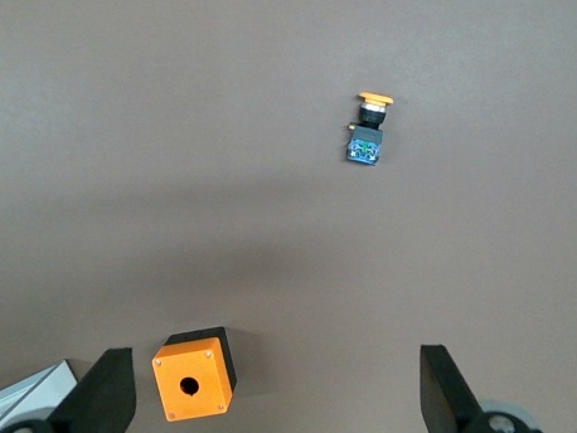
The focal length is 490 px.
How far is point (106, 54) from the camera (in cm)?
56.8
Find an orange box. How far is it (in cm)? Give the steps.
Position in the image: (194, 374)
Endpoints: (186, 334), (200, 416)
Apparent span = √((200 − 186)² + (416 − 334)²) = 83 px
True span ≈ 9.4 cm
Depth = focal length × true span ÷ apparent span = 490 × 9.4 ÷ 83 = 55.5 cm
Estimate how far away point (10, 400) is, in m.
0.567
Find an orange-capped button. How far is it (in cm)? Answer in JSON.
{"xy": [368, 130], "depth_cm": 53.4}
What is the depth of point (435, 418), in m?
0.134
